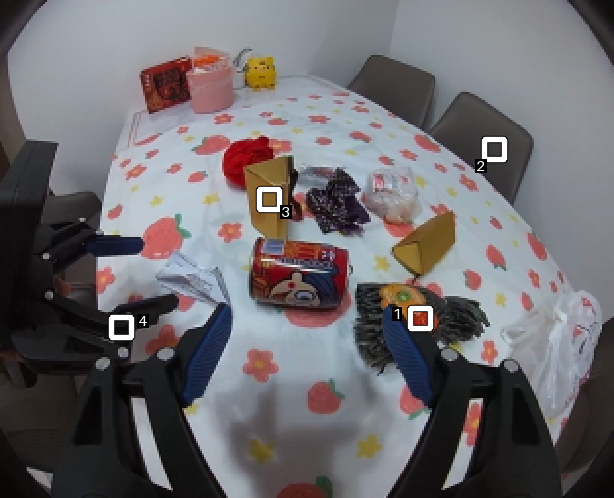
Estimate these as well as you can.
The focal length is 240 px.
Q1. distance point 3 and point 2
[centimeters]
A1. 93.3

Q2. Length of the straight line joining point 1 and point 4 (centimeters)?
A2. 23.7

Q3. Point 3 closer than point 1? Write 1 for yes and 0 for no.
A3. 0

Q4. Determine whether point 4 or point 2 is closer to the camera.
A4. point 4

